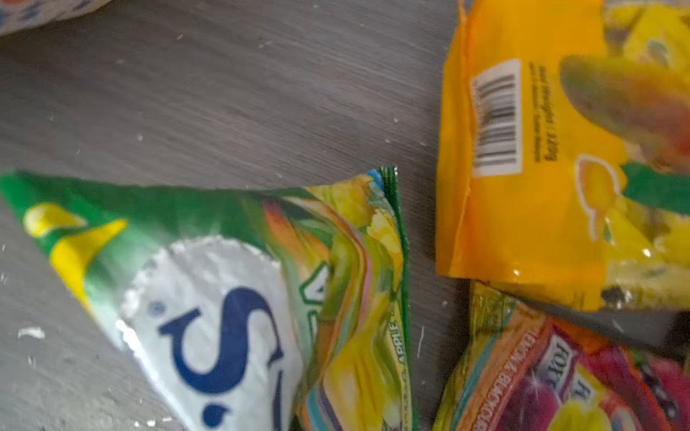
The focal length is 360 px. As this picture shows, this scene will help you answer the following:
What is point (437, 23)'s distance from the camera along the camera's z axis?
25.2cm

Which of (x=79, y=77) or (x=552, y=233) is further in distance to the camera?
(x=79, y=77)

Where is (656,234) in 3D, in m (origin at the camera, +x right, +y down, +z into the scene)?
(0.129, 0.008, 0.181)

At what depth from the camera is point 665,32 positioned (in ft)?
0.655

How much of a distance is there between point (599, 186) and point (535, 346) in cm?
7.8

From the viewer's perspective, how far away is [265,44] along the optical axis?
0.759 ft

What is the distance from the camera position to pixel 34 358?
17.4 cm

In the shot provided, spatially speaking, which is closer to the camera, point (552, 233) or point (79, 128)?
point (552, 233)

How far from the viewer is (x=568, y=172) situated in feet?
0.562

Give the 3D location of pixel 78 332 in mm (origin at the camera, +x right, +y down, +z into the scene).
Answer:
(-155, 64, 181)

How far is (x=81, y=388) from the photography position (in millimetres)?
176

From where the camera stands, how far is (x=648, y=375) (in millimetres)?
211

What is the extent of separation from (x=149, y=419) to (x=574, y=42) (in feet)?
0.906

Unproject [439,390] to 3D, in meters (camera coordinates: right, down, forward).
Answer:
(0.050, 0.092, 0.210)

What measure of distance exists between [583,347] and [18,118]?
35.2 cm

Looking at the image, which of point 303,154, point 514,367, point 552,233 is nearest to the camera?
point 552,233

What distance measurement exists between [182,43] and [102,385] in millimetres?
205

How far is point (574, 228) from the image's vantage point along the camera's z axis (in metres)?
0.170

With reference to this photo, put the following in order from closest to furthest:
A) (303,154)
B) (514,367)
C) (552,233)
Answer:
(552,233)
(514,367)
(303,154)

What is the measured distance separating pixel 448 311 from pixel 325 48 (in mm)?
172

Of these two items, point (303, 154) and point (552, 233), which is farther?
point (303, 154)

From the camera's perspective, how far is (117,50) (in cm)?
21.6

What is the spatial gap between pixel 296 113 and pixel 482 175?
0.370 feet
